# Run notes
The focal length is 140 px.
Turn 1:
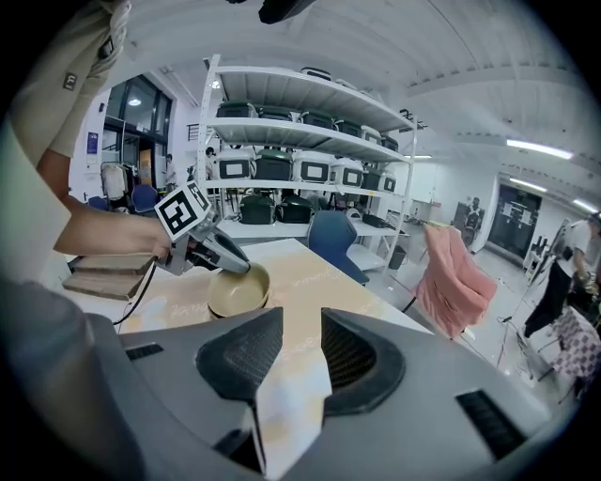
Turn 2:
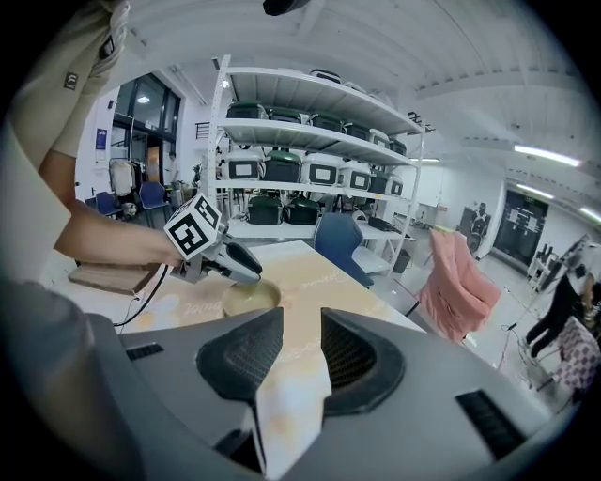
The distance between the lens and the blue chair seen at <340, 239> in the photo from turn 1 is 119 centimeters.
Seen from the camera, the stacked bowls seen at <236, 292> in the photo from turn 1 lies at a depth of 25 centimeters.
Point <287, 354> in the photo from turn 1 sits 20 centimeters from the camera.
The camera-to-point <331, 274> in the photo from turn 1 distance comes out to 43 centimeters.
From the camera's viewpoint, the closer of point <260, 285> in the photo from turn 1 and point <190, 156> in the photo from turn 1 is point <260, 285> in the photo from turn 1.
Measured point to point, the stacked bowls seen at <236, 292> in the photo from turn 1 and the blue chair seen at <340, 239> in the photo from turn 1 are 105 centimeters apart.
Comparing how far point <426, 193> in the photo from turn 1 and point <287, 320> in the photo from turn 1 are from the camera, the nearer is point <287, 320> in the photo from turn 1.
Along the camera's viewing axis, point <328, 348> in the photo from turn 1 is 9 centimeters out.
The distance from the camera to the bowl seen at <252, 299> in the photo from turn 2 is 31 centimeters.
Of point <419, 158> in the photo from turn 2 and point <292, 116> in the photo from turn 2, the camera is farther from point <419, 158> in the photo from turn 2.
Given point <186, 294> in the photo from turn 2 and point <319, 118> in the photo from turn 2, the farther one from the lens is point <319, 118> in the photo from turn 2.
